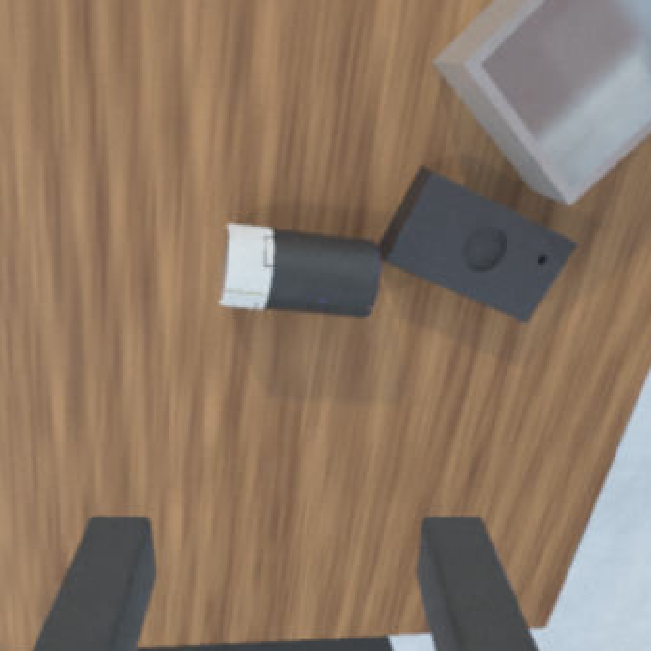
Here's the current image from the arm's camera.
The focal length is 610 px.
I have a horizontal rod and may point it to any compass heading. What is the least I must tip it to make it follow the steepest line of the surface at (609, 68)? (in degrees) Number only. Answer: 0
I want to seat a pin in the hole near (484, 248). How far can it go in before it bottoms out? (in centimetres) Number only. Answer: 0.4
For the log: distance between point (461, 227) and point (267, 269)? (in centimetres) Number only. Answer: 8.6
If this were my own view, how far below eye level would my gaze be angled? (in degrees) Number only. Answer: 62
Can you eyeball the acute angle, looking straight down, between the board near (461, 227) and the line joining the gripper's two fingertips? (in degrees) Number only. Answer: 25
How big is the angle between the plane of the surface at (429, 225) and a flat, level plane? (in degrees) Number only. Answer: 0
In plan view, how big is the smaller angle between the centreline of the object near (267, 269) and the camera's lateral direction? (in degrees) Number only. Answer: 11
